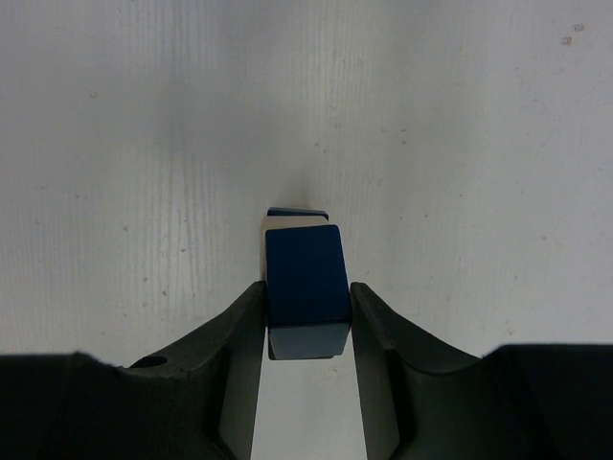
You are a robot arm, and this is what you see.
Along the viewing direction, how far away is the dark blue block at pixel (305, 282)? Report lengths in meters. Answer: 0.136 meters.
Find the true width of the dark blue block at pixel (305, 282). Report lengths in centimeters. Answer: 2.9 centimeters.
